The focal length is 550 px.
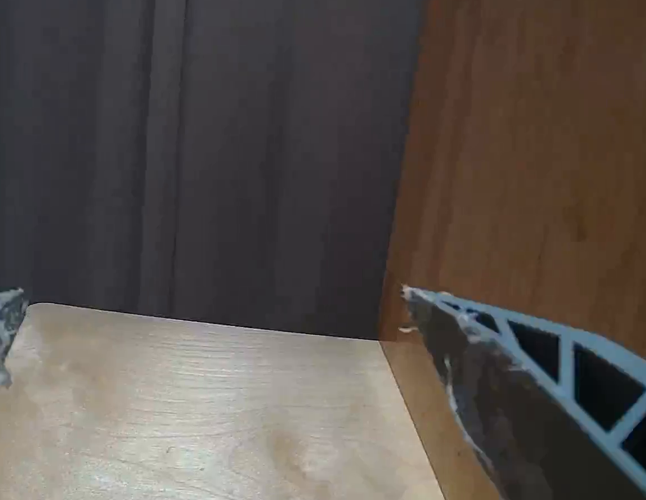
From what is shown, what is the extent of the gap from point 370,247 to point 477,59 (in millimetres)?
756

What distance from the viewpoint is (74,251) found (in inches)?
40.58

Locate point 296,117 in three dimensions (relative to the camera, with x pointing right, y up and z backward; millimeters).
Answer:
(-41, 246, -1022)

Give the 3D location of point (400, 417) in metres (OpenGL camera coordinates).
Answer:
(0.063, -0.135, -0.462)

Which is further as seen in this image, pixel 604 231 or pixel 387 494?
pixel 387 494

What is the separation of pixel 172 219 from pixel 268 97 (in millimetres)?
304

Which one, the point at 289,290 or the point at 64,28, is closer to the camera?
the point at 64,28

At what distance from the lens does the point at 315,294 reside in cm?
113.7

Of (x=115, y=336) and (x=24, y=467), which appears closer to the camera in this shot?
(x=24, y=467)

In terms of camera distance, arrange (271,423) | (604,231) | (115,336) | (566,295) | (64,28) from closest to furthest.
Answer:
(604,231) < (566,295) < (271,423) < (115,336) < (64,28)

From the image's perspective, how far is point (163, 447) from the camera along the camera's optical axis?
0.38 metres

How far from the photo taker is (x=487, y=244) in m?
0.35

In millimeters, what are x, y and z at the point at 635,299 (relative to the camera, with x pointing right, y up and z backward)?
(123, -21, -222)

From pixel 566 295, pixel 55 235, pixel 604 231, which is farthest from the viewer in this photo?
pixel 55 235

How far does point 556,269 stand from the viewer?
0.28 meters

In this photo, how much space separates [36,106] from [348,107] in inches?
23.66

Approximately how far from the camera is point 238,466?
381 mm

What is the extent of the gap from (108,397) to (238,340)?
14.4cm

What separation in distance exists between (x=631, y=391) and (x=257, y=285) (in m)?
1.05

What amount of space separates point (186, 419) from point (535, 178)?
295mm

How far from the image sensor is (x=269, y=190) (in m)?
1.06

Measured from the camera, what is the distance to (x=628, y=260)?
227 mm

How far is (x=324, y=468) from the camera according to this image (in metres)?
0.39
